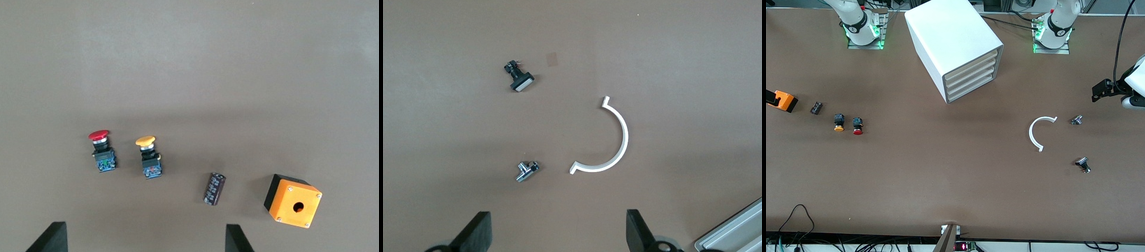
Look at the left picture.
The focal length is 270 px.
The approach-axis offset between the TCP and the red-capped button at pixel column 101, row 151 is 0.367 m.
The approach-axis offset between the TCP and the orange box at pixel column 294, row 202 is 0.335 m.
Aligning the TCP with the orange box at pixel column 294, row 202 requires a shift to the right.
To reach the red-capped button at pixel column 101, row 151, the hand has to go left.
